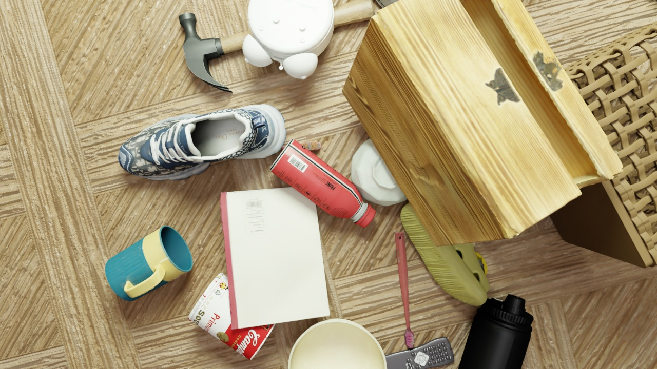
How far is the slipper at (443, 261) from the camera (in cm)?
73.9
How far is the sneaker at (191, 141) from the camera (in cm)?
70.6
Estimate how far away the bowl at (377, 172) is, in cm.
73.9
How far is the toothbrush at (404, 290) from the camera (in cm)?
76.8
